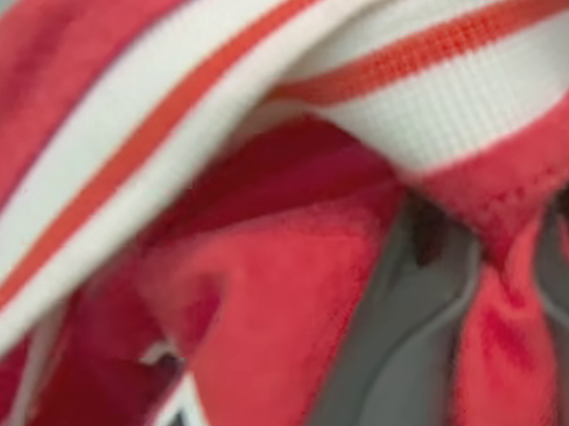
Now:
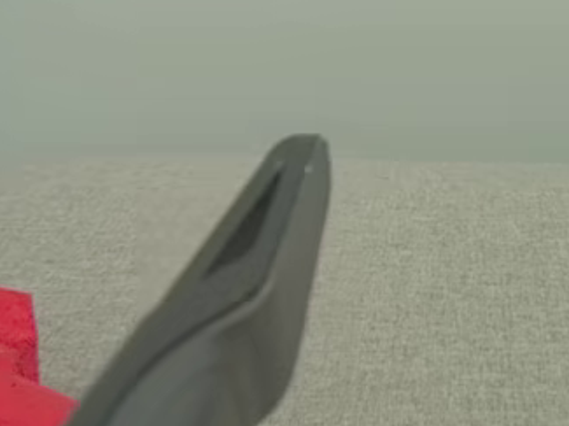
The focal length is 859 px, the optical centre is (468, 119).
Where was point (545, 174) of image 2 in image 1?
out of view
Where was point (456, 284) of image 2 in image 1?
out of view
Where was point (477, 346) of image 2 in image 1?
out of view
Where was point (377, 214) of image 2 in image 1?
out of view
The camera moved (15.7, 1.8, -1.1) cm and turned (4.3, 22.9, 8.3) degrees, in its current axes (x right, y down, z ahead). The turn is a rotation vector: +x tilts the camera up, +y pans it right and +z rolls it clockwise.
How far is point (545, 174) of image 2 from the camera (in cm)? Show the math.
In image 1: out of view, so can't triangulate
Depth ≈ 42.7 cm
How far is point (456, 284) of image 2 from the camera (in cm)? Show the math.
In image 1: out of view, so can't triangulate
Depth ≈ 33.3 cm
